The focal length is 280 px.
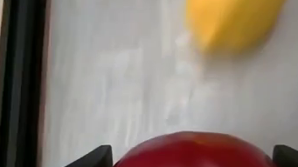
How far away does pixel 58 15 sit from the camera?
215mm

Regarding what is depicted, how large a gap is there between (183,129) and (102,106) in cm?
5.6

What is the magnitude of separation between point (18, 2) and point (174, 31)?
113 millimetres

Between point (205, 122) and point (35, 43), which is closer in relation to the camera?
point (205, 122)

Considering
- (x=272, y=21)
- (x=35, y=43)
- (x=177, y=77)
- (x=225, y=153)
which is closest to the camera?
(x=225, y=153)

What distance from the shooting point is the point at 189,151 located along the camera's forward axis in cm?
7.4

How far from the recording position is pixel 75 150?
18.3 cm

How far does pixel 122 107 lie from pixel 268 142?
0.091 metres

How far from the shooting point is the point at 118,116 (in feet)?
0.596

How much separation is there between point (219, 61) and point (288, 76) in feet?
0.137

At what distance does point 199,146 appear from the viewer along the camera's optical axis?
0.075 meters

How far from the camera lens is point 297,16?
171 mm

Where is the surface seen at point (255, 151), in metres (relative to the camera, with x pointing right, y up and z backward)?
(0.031, -0.020, -0.079)

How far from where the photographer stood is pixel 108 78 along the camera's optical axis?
19.1 cm

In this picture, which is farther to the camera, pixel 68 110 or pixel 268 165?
pixel 68 110

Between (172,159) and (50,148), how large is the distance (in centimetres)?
13.7

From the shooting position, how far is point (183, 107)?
0.173 metres

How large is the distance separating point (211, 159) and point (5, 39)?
0.179 metres

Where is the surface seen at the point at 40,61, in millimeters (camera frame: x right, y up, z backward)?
(-76, 15, -206)

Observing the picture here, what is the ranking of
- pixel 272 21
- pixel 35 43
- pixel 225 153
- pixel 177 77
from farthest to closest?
pixel 35 43 > pixel 177 77 > pixel 272 21 > pixel 225 153

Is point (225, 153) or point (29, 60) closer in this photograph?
point (225, 153)

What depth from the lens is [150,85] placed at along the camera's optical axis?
0.182m

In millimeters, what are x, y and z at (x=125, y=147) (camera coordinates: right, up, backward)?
(-15, -40, -175)
